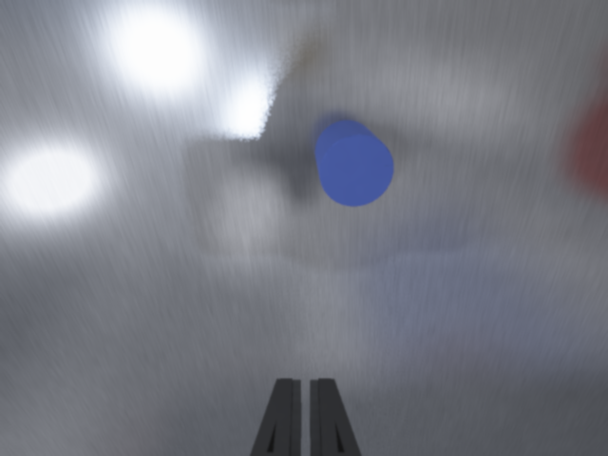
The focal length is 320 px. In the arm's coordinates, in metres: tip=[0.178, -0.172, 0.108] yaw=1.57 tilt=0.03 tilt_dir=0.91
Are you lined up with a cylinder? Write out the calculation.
Cylinder: pixel (352, 163)
Spot straight below the gripper: (301, 254)
Gap right in the picture: about 0.018 m
Gap up in the picture: about 0.055 m
Picture right, in the arm's axes = (cos(yaw), sin(yaw)) = (cos(1.57), sin(1.57)) = (0.001, 1.000)
Picture up, in the arm's axes = (-sin(yaw), cos(yaw)) = (-1.000, 0.001)
Move = gap right * picture right + gap up * picture up = 0.018 * (0.001, 1.000) + 0.055 * (-1.000, 0.001) = (-0.055, 0.018) m
Goal = tip + move = (0.178, -0.172) + (-0.055, 0.018) = (0.123, -0.154) m
Length of the move = sqrt((-0.055)^2 + 0.018^2) = 0.058 m
Lined up (within 0.02 m)? 0.058 >= 0.02, so no
